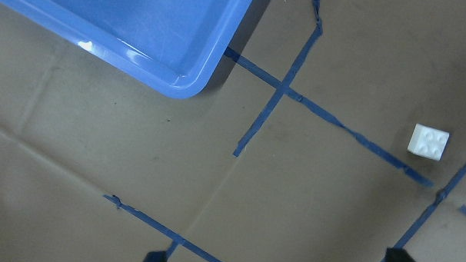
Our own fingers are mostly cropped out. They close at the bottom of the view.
> How far are the tips of the gripper jaws from the blue tray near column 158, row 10? I need it in mm.
336
